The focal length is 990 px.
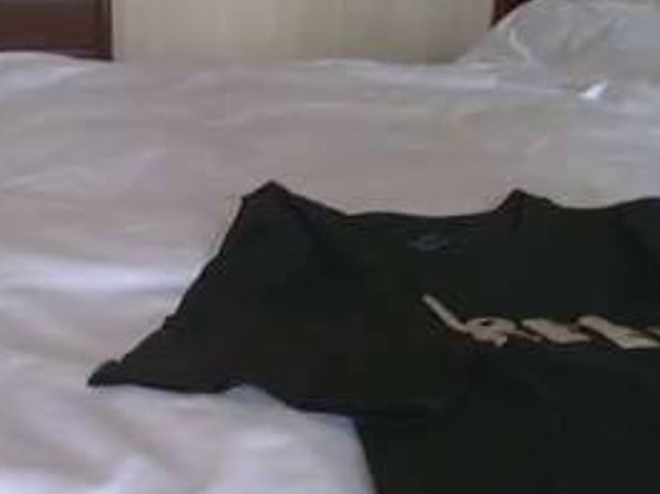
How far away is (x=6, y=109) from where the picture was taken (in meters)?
1.194

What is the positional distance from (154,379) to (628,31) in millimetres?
1353

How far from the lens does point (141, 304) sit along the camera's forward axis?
24.04 inches

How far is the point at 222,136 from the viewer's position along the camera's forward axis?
1.064 metres

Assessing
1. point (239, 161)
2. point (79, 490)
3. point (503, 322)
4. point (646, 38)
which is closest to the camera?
point (79, 490)

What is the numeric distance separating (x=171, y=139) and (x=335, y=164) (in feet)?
0.564

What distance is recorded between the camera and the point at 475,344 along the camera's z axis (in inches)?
21.44

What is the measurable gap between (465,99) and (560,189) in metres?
0.425

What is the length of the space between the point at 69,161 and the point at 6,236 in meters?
0.256

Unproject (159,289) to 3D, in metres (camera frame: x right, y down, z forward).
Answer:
(-0.111, 0.028, 0.634)

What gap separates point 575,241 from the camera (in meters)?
0.770

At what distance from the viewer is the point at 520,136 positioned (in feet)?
3.698

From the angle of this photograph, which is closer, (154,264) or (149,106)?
(154,264)

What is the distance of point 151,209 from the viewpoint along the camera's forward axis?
79.0 centimetres

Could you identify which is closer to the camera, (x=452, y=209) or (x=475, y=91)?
(x=452, y=209)

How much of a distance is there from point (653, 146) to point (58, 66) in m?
0.859

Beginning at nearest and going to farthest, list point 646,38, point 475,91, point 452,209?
1. point 452,209
2. point 475,91
3. point 646,38

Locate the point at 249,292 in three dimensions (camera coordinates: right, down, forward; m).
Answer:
(-0.051, 0.028, 0.616)

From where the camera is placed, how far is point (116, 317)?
0.593 meters

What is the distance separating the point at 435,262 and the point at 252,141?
38.1 cm

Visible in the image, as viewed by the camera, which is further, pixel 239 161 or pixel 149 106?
pixel 149 106

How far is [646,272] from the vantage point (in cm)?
71.8

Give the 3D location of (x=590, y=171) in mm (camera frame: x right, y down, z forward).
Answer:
(242, -69, 994)
